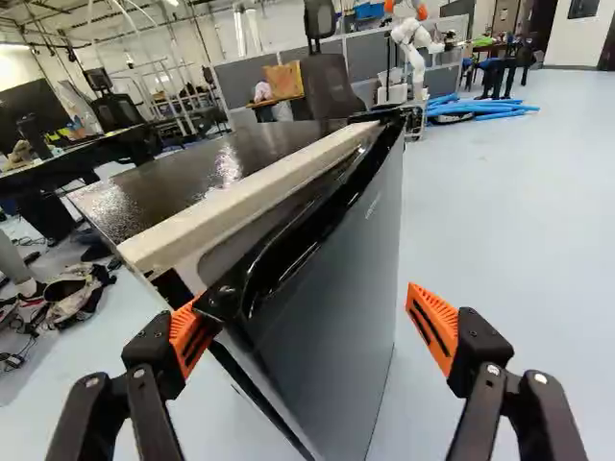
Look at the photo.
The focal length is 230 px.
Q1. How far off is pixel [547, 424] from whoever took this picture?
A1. Looks like 81 mm.

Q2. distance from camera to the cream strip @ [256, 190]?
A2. Roughly 238 mm.

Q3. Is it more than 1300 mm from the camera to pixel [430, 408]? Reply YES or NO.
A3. NO

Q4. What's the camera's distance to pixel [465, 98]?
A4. 3785 mm or so.

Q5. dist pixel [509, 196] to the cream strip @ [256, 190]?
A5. ~1904 mm

